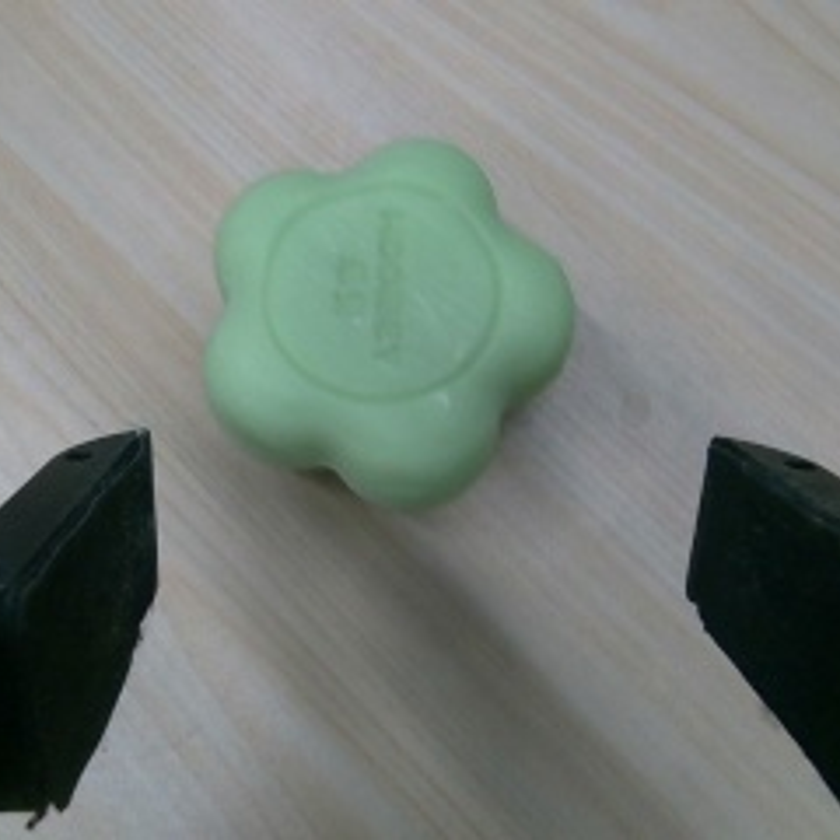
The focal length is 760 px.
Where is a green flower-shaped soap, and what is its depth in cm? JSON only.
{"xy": [393, 330], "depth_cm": 12.3}
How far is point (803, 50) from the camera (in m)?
0.174
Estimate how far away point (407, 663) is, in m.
0.147
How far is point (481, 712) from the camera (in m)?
0.144
